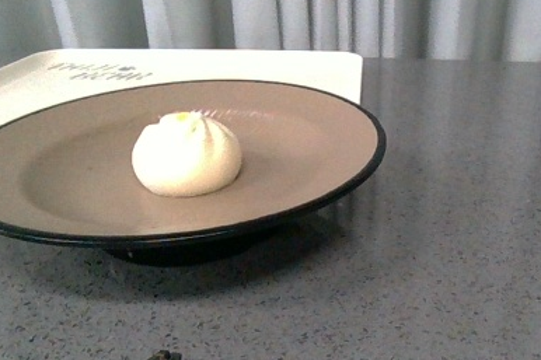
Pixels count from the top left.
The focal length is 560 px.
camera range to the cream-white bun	28.9 cm
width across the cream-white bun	5.7 cm
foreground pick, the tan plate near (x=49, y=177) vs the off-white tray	the tan plate
